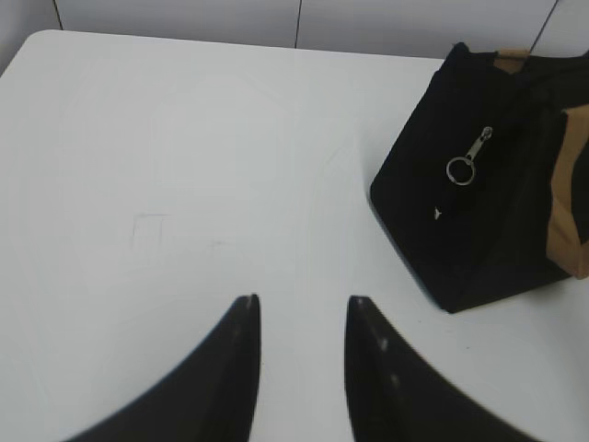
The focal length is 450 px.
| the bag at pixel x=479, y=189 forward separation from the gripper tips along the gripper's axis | 202 millimeters |
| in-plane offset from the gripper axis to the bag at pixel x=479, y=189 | right 124 millimeters, down 26 millimeters |
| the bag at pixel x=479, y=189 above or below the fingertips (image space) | above |
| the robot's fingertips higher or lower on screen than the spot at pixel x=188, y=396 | higher |
